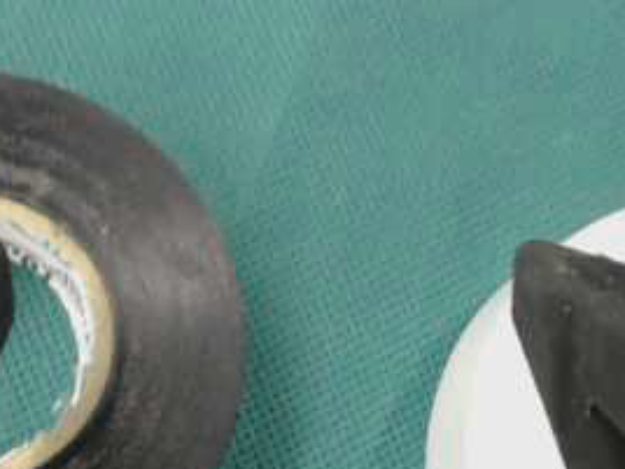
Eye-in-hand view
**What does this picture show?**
A close-up of a green mesh-textured surface with part of a roll of black tape on the left and a round white object on the right, partly covered by a dark gripper finger.

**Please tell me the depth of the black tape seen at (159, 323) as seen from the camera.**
19 centimeters.

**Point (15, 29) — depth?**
21 centimeters.

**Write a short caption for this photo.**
Black tape roll on green mesh

